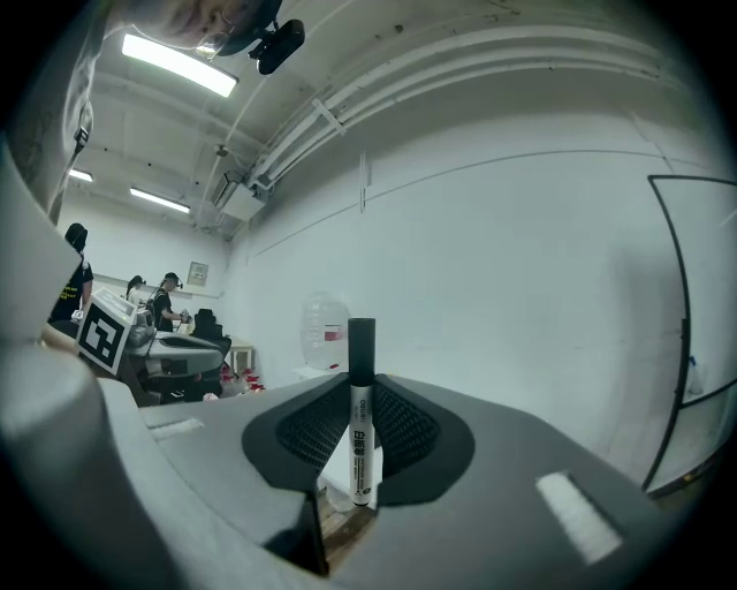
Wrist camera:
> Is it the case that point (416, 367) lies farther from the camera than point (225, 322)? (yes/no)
no
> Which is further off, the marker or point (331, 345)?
Farther: point (331, 345)
